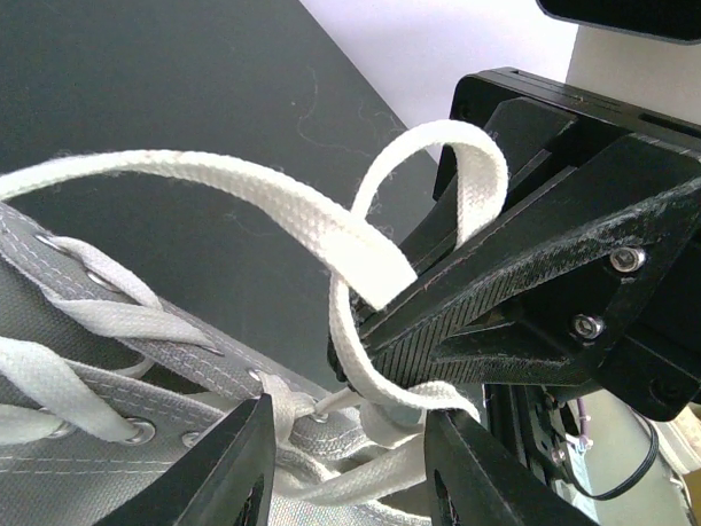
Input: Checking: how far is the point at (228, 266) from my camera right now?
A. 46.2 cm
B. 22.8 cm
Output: B.
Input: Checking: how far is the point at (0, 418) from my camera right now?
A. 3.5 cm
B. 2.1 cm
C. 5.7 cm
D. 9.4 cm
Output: D.
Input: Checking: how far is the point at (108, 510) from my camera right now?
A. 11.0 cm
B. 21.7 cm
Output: A.
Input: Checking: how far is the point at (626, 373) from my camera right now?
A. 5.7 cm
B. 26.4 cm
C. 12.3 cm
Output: C.
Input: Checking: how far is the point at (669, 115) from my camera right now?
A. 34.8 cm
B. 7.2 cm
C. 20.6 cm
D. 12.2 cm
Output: D.
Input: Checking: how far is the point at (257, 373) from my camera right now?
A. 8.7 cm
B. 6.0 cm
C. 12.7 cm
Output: C.
